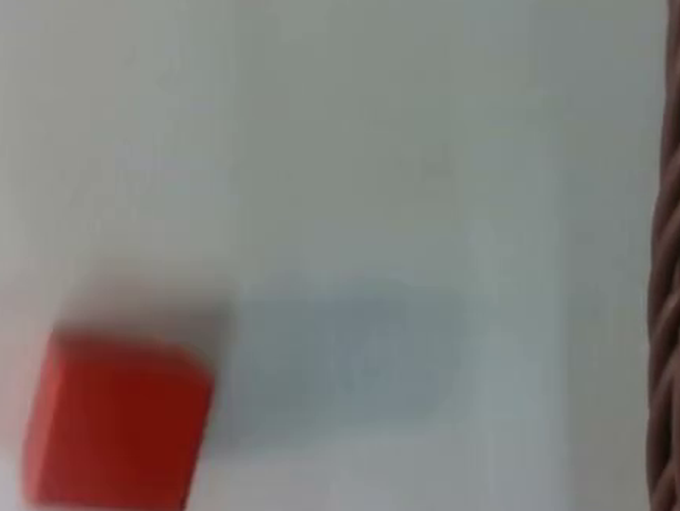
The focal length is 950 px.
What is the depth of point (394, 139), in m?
0.22
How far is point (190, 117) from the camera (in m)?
0.20
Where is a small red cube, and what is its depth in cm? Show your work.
Position in the image: (117, 426)
Edges: (31, 412), (203, 440)
Size in pixels = sqrt((203 - 31)^2 + (440 - 412)^2) = 174 px
Physical size: about 3.4 cm
Depth = focal length * physical size / size in pixels = 950 * 3.4 / 174 = 18.6 cm
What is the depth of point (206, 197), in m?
0.21
